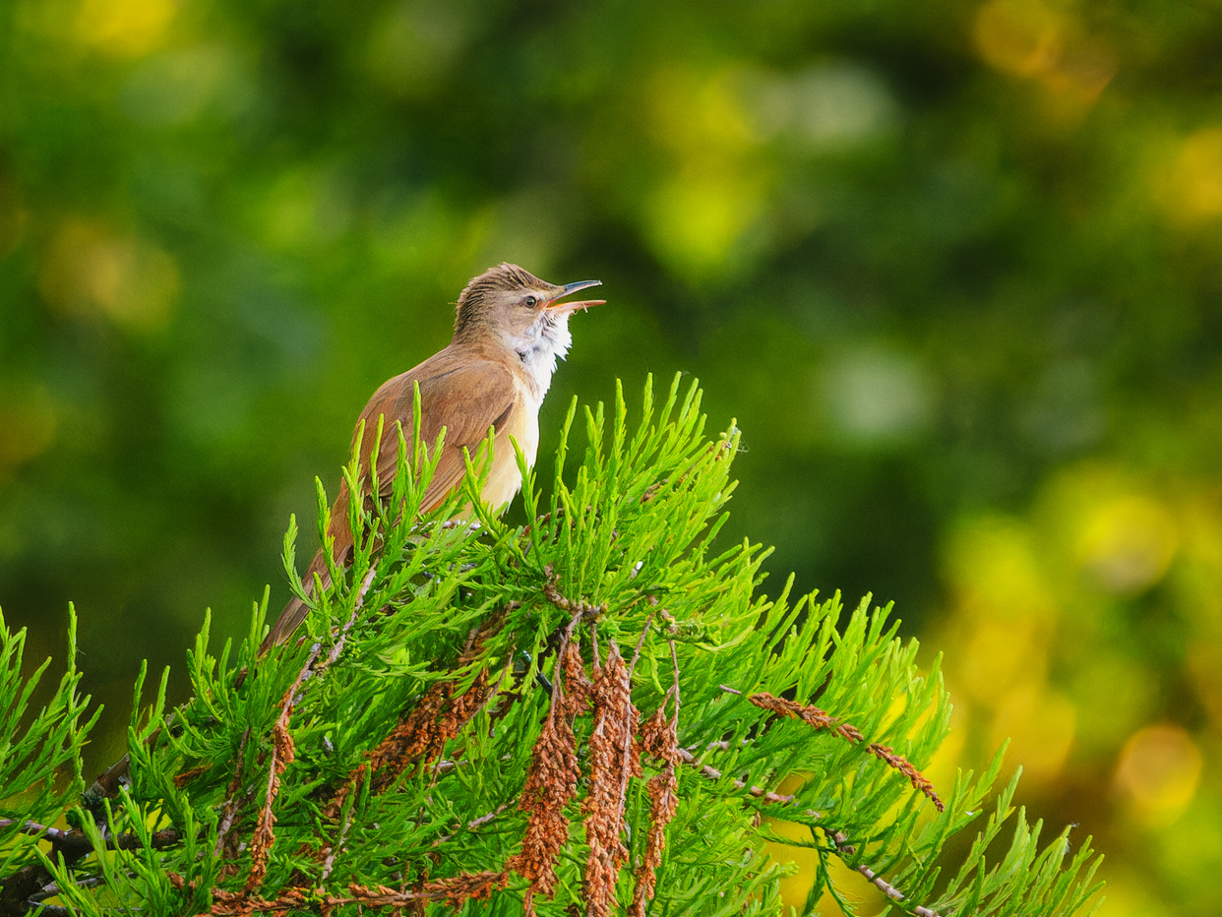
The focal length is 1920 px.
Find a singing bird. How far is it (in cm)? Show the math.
Position in the image: (462, 401)
Edge pixels: (262, 650), (574, 282)
Size in the image = sqrt((574 - 262)^2 + (650 - 282)^2) = 482 px
True size ≈ 16.0 cm
Distance = focal length * true size / size in the image = 1920 * 16.0 / 482 = 63.7 cm
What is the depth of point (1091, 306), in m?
0.809
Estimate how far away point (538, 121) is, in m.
0.834
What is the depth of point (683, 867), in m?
0.400
